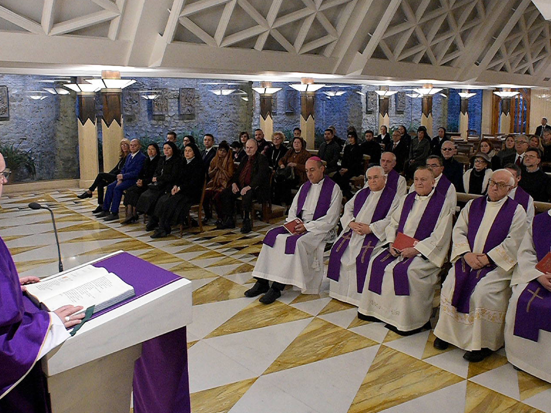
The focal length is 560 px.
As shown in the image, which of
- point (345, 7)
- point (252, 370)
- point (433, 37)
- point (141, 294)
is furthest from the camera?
point (433, 37)

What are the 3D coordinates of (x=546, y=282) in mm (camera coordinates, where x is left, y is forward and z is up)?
(-1926, 4061, -544)

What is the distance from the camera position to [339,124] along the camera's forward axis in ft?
59.7

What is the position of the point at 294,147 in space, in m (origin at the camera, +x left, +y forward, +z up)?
(-0.36, 10.89, 1.14)

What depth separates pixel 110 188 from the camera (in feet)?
33.0

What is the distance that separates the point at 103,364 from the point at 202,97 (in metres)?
13.1

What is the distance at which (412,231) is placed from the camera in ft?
16.9

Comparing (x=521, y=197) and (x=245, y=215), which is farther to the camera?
(x=245, y=215)

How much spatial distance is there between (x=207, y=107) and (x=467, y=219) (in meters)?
11.2

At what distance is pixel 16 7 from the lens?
7942 millimetres

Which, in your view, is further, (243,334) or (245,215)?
(245,215)

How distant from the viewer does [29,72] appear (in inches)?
458

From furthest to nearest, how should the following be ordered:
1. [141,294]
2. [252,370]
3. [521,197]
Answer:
[521,197] > [252,370] > [141,294]

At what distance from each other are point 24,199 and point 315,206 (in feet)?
28.1

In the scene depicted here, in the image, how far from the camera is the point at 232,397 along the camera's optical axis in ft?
12.2

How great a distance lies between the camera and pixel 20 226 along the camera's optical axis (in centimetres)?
931

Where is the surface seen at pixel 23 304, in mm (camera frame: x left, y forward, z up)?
(902, 2001, -349)

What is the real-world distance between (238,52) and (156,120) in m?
4.57

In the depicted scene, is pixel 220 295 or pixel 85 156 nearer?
pixel 220 295

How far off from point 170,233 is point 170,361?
242 inches

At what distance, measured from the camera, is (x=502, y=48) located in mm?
16254

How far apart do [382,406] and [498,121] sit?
20.7m

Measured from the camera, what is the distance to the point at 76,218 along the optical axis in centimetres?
1000
